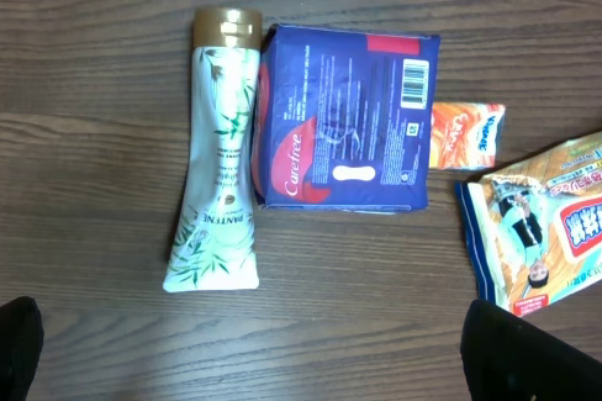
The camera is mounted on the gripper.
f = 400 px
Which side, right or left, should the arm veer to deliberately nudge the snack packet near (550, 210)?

Right.

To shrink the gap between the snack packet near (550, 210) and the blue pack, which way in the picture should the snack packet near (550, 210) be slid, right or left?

Left.

